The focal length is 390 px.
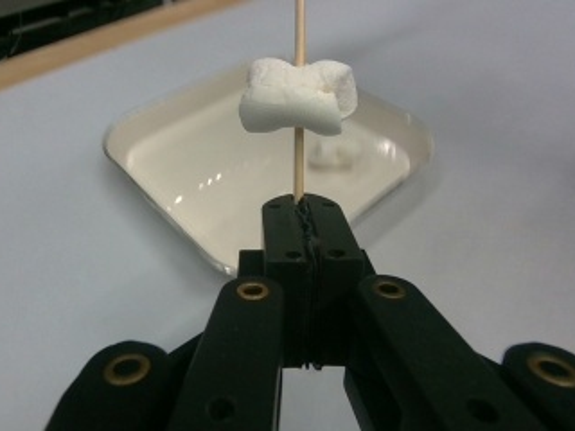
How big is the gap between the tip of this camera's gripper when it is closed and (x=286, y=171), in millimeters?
122

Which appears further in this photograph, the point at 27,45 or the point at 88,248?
the point at 27,45

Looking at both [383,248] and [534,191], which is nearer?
[383,248]

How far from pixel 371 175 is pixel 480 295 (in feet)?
0.281

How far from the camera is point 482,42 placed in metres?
0.343

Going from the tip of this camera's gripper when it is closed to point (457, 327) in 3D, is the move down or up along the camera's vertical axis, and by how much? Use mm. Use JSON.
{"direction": "down", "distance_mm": 40}

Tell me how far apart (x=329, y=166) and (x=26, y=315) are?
0.175 meters

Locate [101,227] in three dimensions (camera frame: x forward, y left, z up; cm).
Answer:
(20.2, 10.0, -0.6)

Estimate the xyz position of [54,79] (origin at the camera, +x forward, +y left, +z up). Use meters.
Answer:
(0.301, 0.188, 0.110)

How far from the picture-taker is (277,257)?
0.080m

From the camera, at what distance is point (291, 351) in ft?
0.267

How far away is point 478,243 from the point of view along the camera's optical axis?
7.92 inches

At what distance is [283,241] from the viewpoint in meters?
0.086

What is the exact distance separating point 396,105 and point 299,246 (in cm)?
22.6

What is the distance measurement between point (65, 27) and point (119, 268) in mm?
1978

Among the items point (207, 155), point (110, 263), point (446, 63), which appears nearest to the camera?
point (110, 263)

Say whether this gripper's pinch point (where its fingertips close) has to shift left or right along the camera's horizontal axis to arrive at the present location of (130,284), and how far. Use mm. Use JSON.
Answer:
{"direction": "left", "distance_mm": 76}

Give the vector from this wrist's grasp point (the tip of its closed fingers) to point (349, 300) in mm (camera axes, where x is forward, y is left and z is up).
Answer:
(-35, -11, -9)

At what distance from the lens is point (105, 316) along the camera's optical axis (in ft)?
0.554

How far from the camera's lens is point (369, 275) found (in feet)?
0.270

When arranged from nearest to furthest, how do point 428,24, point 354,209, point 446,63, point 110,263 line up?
point 110,263 < point 354,209 < point 446,63 < point 428,24

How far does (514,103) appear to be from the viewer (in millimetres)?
284

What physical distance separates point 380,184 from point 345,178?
1.9 centimetres

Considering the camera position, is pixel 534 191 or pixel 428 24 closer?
pixel 534 191

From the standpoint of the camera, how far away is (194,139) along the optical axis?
0.250m

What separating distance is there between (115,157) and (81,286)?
80 mm

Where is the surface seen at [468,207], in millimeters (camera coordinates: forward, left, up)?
(217, -97, 4)
